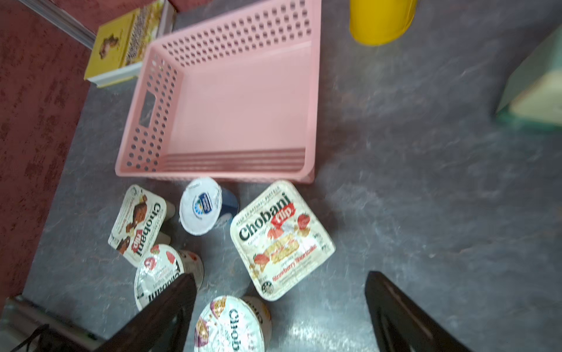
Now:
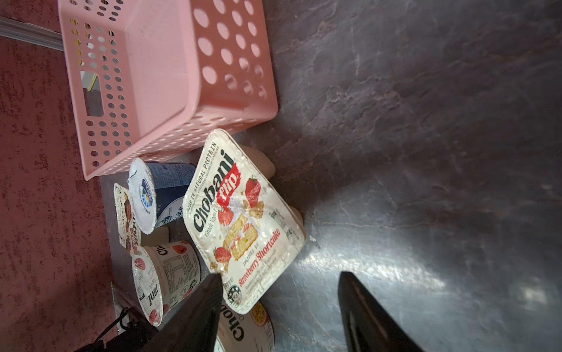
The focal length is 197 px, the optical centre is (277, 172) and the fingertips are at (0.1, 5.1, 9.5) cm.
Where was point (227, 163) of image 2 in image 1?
[285, 201]
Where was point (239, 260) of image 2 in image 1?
[277, 263]
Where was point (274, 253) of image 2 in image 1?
[310, 258]
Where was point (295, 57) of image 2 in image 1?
[329, 157]
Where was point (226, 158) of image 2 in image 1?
[285, 198]
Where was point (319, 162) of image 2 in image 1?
[332, 215]
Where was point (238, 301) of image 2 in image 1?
[271, 291]
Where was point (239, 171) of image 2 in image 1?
[295, 208]
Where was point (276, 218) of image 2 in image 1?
[316, 238]
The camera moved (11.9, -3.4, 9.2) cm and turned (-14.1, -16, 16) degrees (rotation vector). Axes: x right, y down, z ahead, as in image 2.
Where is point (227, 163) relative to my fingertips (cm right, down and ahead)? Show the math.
Same point in image 1: (285, 201)
Lens distortion: small
With the camera's turn undone = (285, 201) rotated by (14.1, 16, -16) degrees = (343, 141)
Shift in x = 343 - 227 = 116 px
Pixels from centre = 343 - 277 = 66 px
Depth = (focal length * move right - pixels from centre * move ahead) / shift = (197 * 11.9 - 66 * 9.2) / 116 = (2344.3 - 607.2) / 116 = 1737.1 / 116 = 15.0 cm
Right of the camera = (x - centre x) * depth / focal length = (227 - 277) * 15.0 / 197 = -3.8 cm
Down from the camera = (y - centre y) * depth / focal length = (163 - 172) * 15.0 / 197 = -0.7 cm
From the fingertips = (right, down, depth) - fingertips = (-3.8, -0.7, 15.0) - (0.1, 5.1, 9.5) = (-3.9, -5.8, 5.5) cm
Between the fingers? no
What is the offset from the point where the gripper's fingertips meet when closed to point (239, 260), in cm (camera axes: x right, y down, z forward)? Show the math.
Same point in image 1: (277, 263)
Lens distortion: small
With the camera's turn undone = (277, 263) rotated by (14.1, 16, -16) degrees = (349, 202)
Shift in x = 349 - 239 = 110 px
Pixels from centre = 349 - 277 = 72 px
Depth = (focal length * move right - pixels from centre * move ahead) / shift = (197 * 11.9 - 72 * 9.2) / 110 = (2344.3 - 662.4) / 110 = 1681.9 / 110 = 15.3 cm
Right of the camera ~ -2.9 cm
Down from the camera ~ 6.4 cm
From the fingertips = (right, down, depth) - fingertips = (-2.9, 6.4, 15.3) - (0.1, 5.1, 9.5) = (-3.0, 1.3, 5.8) cm
Between the fingers? no
